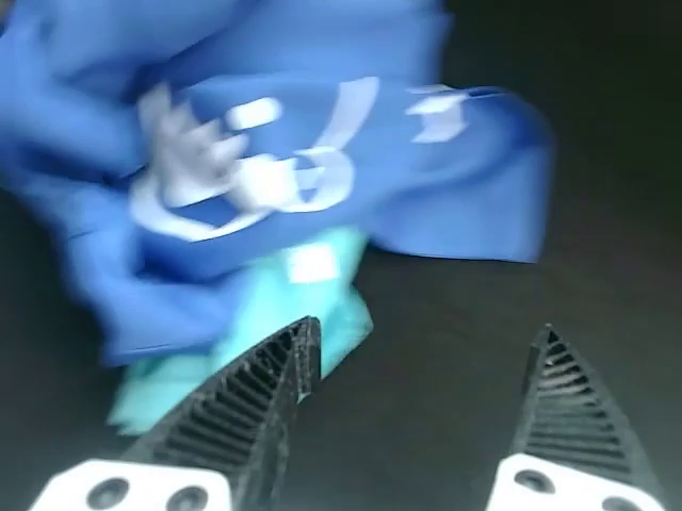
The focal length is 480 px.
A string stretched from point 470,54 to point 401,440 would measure 223 mm.
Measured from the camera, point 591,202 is 285 mm away.
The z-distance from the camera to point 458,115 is 276 mm.
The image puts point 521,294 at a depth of 273 mm.
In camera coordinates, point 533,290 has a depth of 274 mm.
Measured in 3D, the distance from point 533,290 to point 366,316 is 97 mm.
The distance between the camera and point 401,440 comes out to 255 mm.
